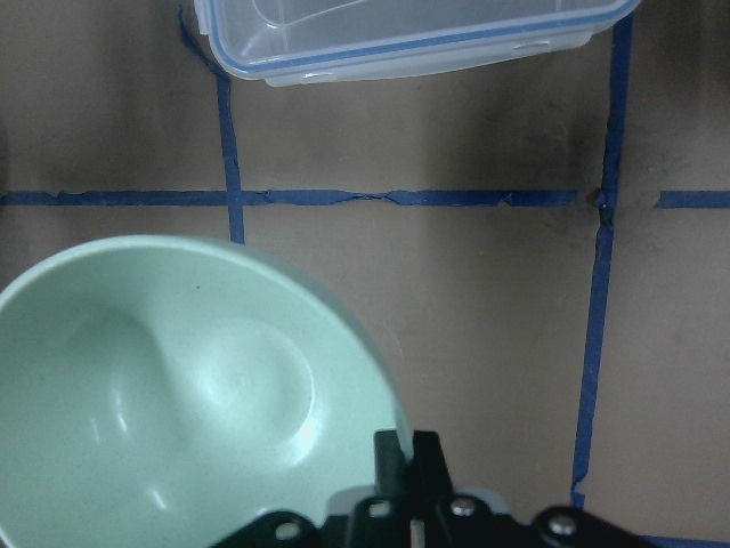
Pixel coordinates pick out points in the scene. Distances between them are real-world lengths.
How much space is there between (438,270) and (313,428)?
169 mm

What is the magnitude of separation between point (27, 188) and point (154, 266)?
0.28 meters

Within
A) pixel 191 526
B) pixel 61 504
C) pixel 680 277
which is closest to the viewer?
pixel 61 504

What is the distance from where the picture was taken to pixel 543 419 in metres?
0.36

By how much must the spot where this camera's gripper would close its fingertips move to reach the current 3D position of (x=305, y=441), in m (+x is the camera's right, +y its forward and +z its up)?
(-0.036, 0.040, -0.005)

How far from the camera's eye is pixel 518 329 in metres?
0.34

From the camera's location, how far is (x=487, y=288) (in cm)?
34.0

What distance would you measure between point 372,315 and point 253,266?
0.21 metres

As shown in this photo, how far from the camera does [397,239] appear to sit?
34.2cm

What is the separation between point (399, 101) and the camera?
12.63 inches

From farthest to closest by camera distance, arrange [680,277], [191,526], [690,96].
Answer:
1. [680,277]
2. [690,96]
3. [191,526]

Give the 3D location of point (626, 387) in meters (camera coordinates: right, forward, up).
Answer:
(0.166, 0.342, -0.076)

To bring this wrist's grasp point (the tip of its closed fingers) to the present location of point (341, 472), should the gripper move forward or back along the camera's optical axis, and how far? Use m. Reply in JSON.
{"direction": "forward", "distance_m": 0.026}

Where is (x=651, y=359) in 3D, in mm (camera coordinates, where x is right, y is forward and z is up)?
(178, 335, -56)

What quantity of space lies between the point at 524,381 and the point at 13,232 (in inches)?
15.03

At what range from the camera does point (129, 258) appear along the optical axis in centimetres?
15.8

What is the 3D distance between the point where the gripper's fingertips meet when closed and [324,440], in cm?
4.4

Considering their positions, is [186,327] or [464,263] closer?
[186,327]

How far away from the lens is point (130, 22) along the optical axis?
1.098ft

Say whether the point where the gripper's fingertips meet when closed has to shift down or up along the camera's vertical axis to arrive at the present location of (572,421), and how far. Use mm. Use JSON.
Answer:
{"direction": "down", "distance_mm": 42}

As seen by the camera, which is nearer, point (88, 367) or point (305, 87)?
point (88, 367)

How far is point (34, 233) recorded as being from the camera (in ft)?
1.26

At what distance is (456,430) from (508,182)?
174 millimetres

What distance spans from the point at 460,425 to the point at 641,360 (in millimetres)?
126

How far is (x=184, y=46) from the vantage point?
1.093 feet

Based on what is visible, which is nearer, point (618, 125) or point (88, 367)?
point (88, 367)

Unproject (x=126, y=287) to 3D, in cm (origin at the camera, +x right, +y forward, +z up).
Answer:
(-7.9, 17.0, -0.5)
